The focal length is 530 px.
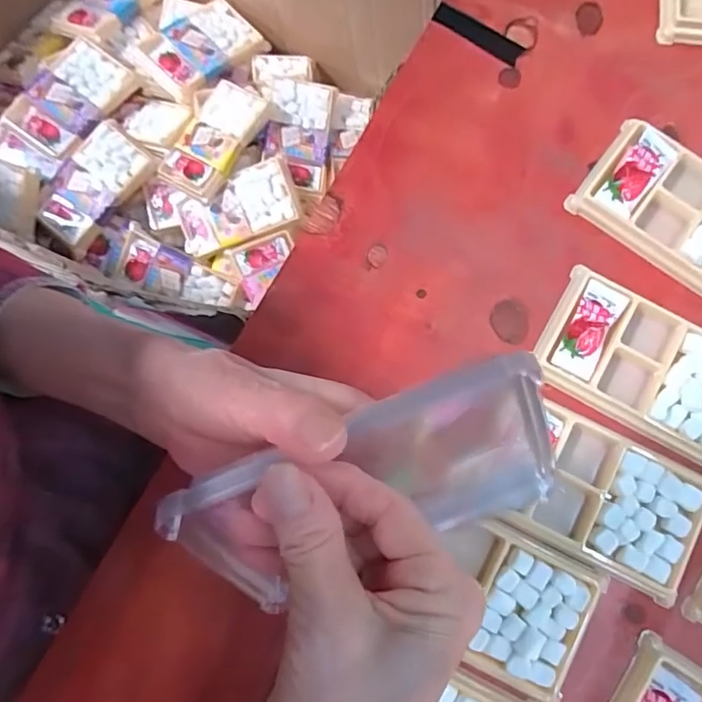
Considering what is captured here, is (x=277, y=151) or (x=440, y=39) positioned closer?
(x=440, y=39)

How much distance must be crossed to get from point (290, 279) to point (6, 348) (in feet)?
0.499

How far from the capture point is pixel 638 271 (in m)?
0.318

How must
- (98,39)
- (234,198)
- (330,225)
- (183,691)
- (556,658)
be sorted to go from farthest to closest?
(98,39), (234,198), (330,225), (183,691), (556,658)

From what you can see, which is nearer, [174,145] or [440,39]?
[440,39]

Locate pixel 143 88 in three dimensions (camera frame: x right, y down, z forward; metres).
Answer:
(-0.227, -0.293, 0.679)

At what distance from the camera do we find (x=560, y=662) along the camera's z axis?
25.7 centimetres

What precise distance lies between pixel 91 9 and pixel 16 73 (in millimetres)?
119

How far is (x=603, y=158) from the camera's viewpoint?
339 mm

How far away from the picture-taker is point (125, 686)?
29.0 centimetres

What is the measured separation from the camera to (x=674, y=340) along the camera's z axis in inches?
11.73

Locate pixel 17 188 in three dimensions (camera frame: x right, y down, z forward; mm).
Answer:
(-344, -166, 642)

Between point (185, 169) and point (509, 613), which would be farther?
point (185, 169)

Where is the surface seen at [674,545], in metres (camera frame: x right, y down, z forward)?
(0.184, 0.110, 0.265)

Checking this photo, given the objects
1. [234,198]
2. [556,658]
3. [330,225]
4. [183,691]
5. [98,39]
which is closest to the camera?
[556,658]

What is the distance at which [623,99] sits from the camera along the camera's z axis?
356mm

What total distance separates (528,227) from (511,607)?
0.770 feet

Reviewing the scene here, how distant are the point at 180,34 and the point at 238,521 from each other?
2.173 ft

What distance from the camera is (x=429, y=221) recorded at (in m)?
0.349

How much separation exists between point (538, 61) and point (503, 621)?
1.205ft

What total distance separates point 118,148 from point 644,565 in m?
0.653

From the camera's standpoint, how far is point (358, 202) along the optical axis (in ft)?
1.175

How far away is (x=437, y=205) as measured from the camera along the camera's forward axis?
13.87 inches
